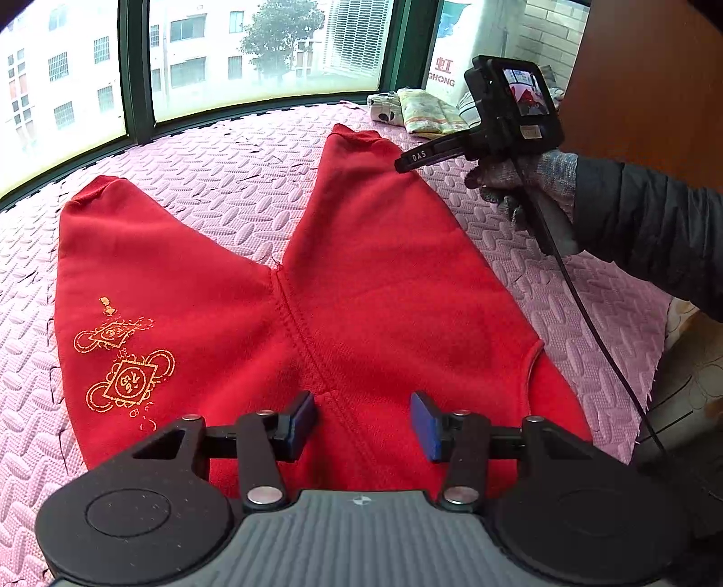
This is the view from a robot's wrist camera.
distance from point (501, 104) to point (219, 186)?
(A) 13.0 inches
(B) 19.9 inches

A

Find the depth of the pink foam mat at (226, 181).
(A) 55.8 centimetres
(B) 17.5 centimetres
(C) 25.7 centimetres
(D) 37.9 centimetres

D

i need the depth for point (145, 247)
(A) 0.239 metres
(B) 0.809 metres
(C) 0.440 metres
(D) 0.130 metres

A

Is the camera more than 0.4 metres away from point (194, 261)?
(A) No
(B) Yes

A

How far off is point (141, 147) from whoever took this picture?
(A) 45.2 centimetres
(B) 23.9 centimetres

A

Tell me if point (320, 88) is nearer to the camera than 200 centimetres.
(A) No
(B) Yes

B

